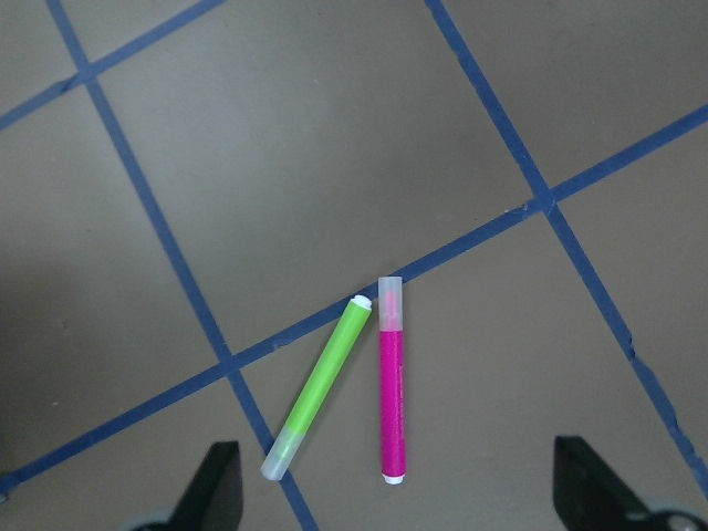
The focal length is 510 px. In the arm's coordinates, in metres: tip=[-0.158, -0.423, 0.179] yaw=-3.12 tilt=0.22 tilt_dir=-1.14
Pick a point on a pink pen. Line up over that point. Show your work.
Pink pen: at (389, 284)
Spot straight below the gripper: (400, 379)
Error right in the picture ≈ -0.006 m
Error up in the picture ≈ 0.061 m
Picture right, in the arm's axes = (cos(yaw), sin(yaw)) = (cos(-3.12), sin(-3.12)) = (-1.000, -0.022)
Picture up, in the arm's axes = (-sin(yaw), cos(yaw)) = (0.022, -1.000)
Move = error right × picture right + error up × picture up = -0.006 × (-1.000, -0.022) + 0.061 × (0.022, -1.000) = (0.007, -0.061) m
Target = tip + move = (-0.158, -0.423) + (0.007, -0.061) = (-0.151, -0.484) m
Length of the move = √(0.007² + (-0.061)²) = 0.061 m
Lined up to begin with (within 0.02 m)? 0.061 ≥ 0.02, so no
